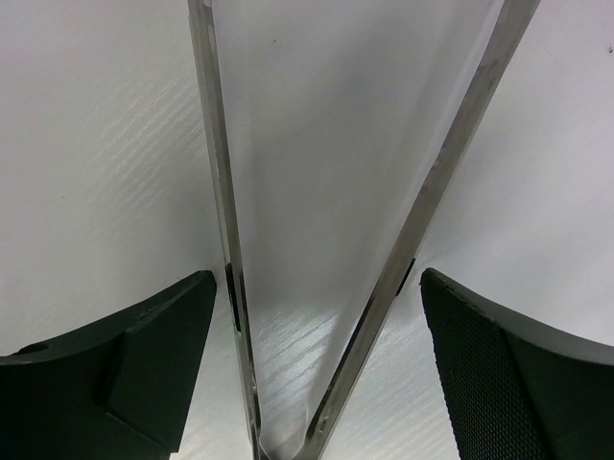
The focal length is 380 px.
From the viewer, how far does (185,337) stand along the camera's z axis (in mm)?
120

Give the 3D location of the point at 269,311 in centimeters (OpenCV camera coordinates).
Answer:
(-1.8, 3.4, 15.6)

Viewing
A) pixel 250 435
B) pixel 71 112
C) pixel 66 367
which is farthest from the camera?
pixel 250 435

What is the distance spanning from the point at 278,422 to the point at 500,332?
0.118 metres

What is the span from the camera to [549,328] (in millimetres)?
89

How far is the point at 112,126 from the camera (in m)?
0.136

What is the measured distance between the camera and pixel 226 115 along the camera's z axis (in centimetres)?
13.8

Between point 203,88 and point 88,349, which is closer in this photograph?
point 88,349

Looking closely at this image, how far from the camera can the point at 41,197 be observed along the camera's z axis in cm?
14.0

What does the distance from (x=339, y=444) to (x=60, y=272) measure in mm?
141

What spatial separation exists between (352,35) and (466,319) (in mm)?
104

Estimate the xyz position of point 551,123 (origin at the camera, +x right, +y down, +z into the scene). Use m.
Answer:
(0.094, -0.042, 0.146)

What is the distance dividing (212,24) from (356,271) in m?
0.107

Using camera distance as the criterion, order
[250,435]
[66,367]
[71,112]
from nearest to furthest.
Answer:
[66,367], [71,112], [250,435]

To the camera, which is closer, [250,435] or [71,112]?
[71,112]

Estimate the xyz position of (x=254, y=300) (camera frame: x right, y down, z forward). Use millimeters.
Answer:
(-24, 29, 154)

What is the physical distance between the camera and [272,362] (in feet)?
0.527

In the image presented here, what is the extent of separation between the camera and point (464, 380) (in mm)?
106

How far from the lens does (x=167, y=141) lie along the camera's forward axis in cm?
13.9

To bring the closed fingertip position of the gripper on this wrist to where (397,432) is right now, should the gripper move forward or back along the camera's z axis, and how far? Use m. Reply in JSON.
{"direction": "forward", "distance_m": 0.023}

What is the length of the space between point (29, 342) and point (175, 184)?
91 mm

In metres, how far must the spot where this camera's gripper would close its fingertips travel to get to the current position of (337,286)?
0.012

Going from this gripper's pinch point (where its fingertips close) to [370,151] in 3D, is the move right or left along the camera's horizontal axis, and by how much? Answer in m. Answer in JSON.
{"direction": "right", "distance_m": 0.022}

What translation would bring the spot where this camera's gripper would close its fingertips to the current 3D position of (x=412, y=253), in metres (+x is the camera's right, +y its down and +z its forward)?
(0.040, -0.010, 0.005)

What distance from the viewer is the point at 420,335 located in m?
0.162

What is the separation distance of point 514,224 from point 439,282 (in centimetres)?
5.1

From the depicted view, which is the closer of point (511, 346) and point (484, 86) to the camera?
point (511, 346)
